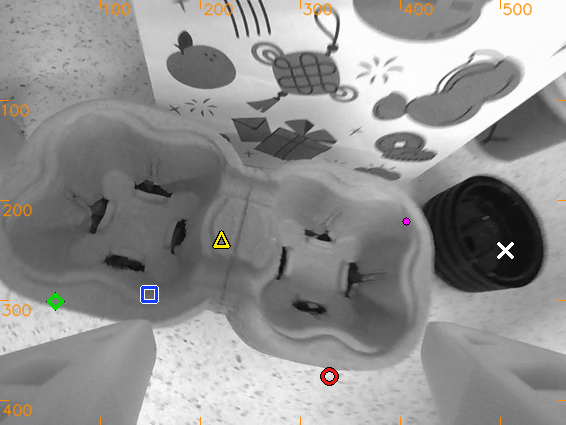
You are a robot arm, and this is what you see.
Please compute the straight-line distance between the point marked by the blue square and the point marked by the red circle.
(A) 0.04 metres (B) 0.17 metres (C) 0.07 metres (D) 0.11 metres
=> (B)
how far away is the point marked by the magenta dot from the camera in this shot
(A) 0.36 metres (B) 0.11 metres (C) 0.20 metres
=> (C)
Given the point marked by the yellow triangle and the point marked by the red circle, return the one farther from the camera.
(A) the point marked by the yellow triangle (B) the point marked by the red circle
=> (B)
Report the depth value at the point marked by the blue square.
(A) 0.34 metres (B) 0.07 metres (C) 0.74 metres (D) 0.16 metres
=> (D)
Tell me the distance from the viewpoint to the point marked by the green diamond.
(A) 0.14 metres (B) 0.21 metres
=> (A)
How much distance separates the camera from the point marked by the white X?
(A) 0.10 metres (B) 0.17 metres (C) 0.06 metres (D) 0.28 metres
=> (D)
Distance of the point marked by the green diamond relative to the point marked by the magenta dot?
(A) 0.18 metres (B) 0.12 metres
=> (A)
